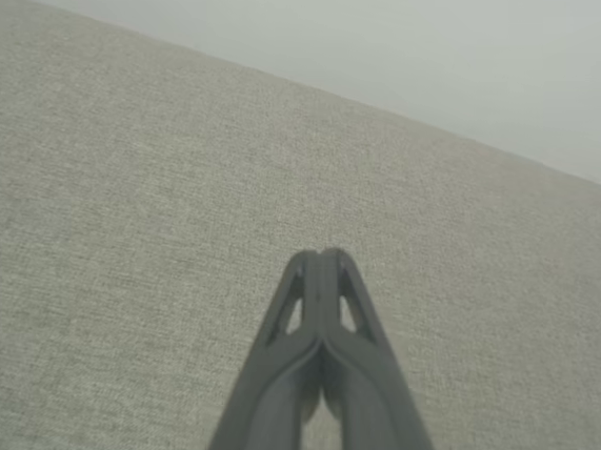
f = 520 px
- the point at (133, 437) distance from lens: 179 millimetres
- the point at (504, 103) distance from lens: 649 millimetres
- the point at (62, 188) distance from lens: 257 millimetres
